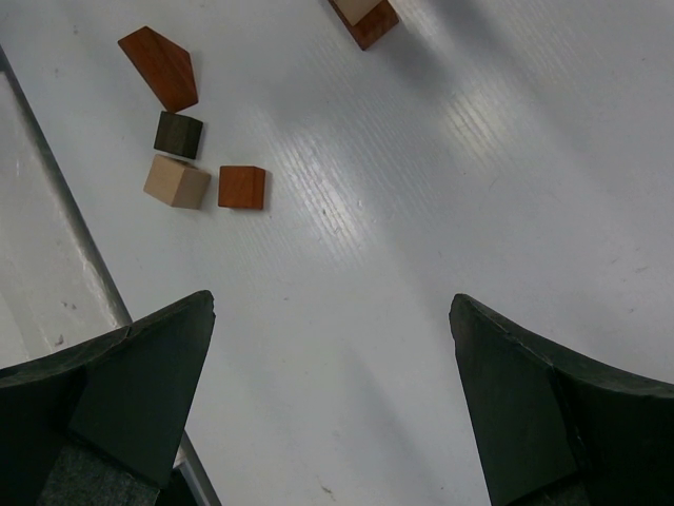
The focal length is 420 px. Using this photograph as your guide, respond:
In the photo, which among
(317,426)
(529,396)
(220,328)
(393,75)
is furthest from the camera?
(220,328)

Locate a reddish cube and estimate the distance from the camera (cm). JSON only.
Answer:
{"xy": [242, 187], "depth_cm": 29.1}

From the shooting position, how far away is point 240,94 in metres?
0.31

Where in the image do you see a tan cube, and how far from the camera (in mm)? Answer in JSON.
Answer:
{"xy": [176, 181], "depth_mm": 292}

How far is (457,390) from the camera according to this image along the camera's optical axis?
0.844ft

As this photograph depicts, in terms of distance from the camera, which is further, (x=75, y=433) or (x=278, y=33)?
(x=278, y=33)

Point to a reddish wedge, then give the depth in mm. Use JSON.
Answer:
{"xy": [160, 67], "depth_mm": 303}

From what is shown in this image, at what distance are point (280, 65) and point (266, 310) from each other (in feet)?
0.58

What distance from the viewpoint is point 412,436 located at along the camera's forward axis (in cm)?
26.8

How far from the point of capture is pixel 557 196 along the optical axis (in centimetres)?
23.7

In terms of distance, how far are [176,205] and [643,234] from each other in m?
0.29

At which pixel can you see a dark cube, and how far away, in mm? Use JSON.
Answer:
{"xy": [178, 134], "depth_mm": 310}

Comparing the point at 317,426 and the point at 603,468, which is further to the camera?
the point at 317,426

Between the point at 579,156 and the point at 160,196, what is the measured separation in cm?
27.4

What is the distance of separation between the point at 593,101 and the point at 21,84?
480 mm

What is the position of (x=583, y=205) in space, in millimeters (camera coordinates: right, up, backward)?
(135, 26, -232)

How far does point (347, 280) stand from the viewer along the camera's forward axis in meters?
0.28

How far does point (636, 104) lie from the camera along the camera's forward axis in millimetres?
223

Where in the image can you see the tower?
(364, 16)

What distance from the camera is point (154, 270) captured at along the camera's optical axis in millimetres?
338

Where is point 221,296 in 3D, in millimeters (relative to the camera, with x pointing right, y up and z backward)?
(-94, -35, -316)

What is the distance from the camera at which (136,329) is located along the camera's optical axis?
0.342 ft
